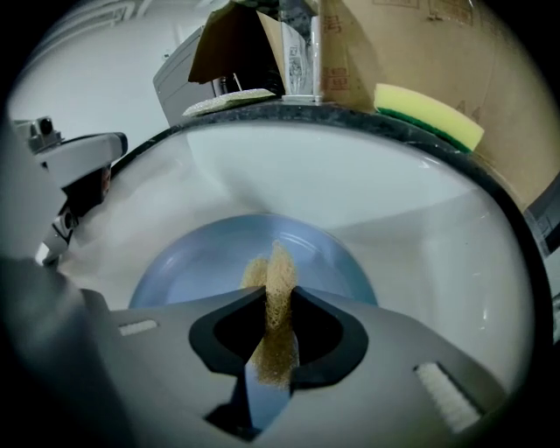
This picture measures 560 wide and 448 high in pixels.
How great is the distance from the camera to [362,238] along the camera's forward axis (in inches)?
5.49

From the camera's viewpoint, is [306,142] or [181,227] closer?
[306,142]

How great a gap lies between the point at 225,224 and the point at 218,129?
13.6 centimetres

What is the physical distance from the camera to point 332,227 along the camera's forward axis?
0.516 feet

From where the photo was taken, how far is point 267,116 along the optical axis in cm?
10.4

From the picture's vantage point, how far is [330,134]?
9.6 centimetres

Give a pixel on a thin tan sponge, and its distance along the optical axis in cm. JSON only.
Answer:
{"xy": [278, 270], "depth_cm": 10.3}

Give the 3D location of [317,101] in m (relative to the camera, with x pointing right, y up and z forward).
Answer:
(0.036, 0.124, 0.107)

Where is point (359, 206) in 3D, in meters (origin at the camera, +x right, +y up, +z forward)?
(0.078, 0.015, 0.123)

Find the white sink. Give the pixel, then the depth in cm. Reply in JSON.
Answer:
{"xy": [351, 185], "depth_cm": 11.5}

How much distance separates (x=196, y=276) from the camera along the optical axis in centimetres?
15.3

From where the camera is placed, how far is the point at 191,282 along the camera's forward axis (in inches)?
5.80

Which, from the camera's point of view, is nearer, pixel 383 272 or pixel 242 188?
pixel 383 272

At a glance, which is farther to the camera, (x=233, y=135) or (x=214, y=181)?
(x=214, y=181)

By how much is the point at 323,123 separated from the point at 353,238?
12.5 cm

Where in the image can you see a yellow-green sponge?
[430,116]

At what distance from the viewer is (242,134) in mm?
139

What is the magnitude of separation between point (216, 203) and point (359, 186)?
216mm

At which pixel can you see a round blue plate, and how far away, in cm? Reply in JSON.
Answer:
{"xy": [211, 255], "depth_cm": 16.9}

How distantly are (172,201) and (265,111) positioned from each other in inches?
8.23

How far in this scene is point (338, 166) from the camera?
111mm
